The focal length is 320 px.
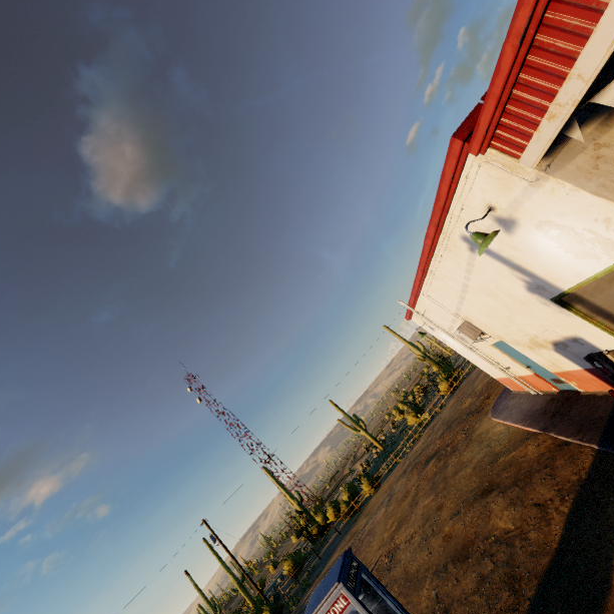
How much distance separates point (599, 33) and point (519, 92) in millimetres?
780

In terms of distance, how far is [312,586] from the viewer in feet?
69.5

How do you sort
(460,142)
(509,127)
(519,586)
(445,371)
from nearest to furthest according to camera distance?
(509,127) < (460,142) < (519,586) < (445,371)

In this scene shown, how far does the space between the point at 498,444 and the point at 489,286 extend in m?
6.75

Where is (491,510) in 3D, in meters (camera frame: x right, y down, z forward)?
(4.75, 5.21, 8.22)

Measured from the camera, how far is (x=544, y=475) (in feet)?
23.9

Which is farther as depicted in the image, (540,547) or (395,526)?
(395,526)

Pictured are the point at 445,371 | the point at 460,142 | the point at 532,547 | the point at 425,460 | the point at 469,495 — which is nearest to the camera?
the point at 460,142

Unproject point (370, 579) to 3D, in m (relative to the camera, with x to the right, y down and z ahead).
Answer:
(0.99, 4.21, 4.95)

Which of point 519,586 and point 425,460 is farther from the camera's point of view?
point 425,460

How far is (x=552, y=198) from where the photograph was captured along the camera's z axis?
399cm

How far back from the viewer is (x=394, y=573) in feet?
35.4

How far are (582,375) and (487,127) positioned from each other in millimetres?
6841

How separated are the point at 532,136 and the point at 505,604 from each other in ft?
24.7

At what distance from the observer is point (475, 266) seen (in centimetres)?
665

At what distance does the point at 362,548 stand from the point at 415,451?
26.4ft

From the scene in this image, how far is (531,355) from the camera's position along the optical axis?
8526 mm

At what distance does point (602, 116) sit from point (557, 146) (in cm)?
60

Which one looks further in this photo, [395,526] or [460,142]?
[395,526]

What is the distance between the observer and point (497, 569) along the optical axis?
255 inches

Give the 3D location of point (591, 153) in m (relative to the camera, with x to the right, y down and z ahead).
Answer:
(3.30, -1.77, 3.71)

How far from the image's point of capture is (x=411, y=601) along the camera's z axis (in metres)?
8.62

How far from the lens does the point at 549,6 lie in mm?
2536
